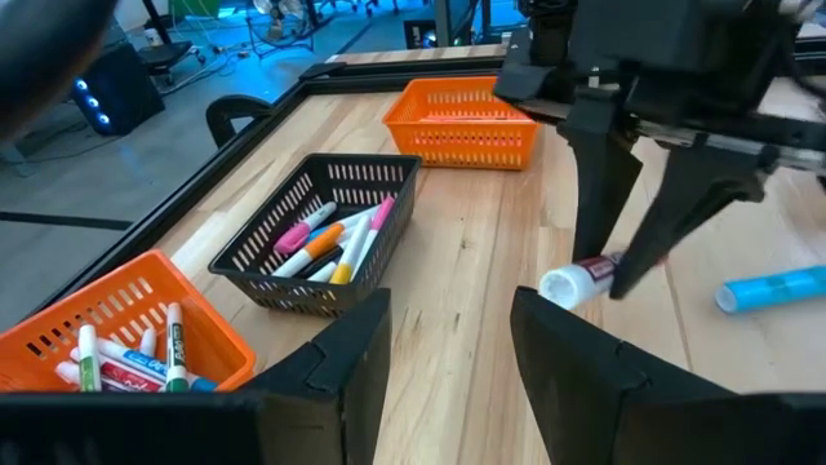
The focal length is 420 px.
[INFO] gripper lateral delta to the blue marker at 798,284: Right by 22.0 cm.
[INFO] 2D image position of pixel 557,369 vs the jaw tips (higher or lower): Lower.
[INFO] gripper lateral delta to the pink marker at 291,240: Left by 11.1 cm.
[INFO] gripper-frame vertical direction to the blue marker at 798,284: Down.
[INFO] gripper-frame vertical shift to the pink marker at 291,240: Down by 6.2 cm.
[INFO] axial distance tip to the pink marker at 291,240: 21.8 cm.
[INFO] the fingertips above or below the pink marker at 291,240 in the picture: Below.
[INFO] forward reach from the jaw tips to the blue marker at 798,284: 12.9 cm.
